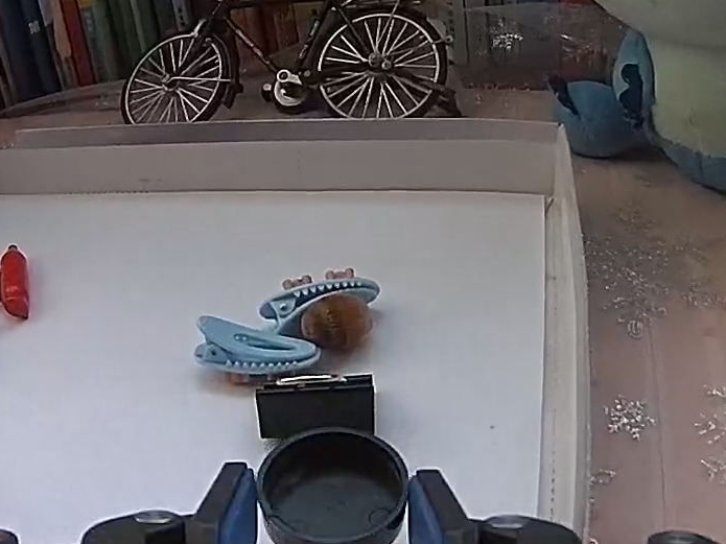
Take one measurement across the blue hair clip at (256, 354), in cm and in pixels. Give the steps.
Real size ≈ 3.3 cm
Opposite edges: (204, 341), (307, 367)
Apparent size = sqrt((307 - 204)^2 + (367 - 341)^2) = 106 px
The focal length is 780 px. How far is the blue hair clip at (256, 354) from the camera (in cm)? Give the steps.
Depth = focal length * real size / apparent size = 780 * 3.3 / 106 = 24.3 cm
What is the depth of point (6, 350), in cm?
27.2
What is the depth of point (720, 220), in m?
0.286
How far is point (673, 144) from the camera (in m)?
0.297
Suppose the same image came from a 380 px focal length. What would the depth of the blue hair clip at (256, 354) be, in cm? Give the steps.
Depth = focal length * real size / apparent size = 380 * 3.3 / 106 = 11.8 cm
